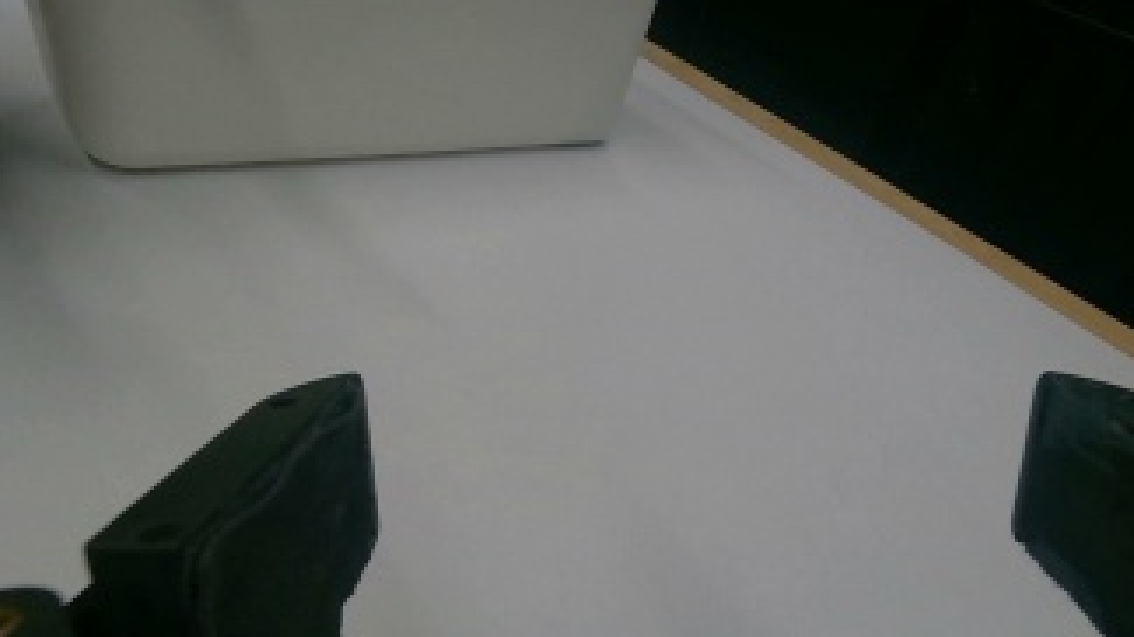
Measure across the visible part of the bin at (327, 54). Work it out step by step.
Real span ≈ 26.2 cm
Edge pixels: (43, 56), (638, 56)
Span in pixels = 638 - 43 = 595 px
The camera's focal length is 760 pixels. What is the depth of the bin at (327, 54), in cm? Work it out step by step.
Depth = focal length × real span / span in pixels = 760 × 26.2 / 595 = 33.5 cm
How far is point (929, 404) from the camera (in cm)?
32.4
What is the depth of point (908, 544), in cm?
25.4
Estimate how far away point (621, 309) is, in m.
0.318
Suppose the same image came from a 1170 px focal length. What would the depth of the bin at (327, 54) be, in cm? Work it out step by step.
Depth = focal length × real span / span in pixels = 1170 × 26.2 / 595 = 51.5 cm
